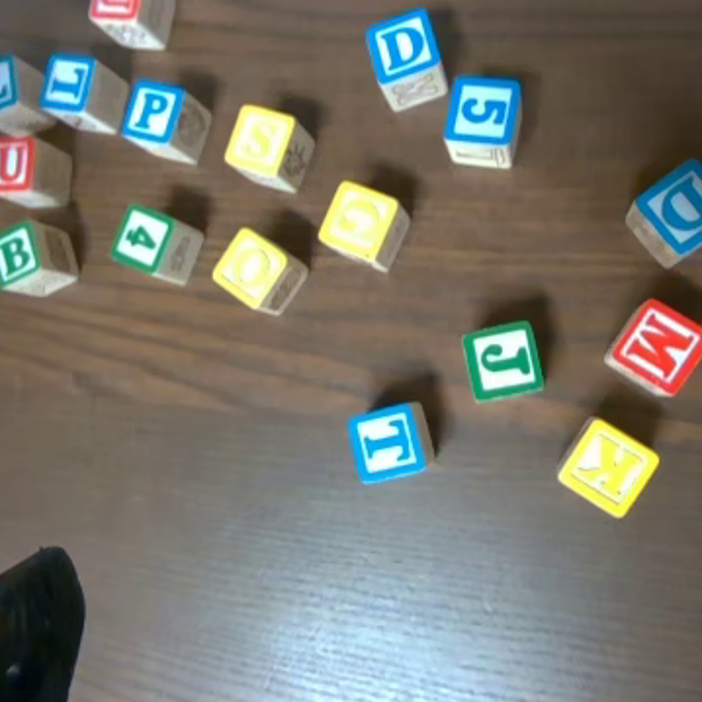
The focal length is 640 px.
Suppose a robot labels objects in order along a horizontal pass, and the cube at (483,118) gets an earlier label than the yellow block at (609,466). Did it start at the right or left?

left

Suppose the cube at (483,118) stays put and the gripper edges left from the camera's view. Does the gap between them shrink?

no

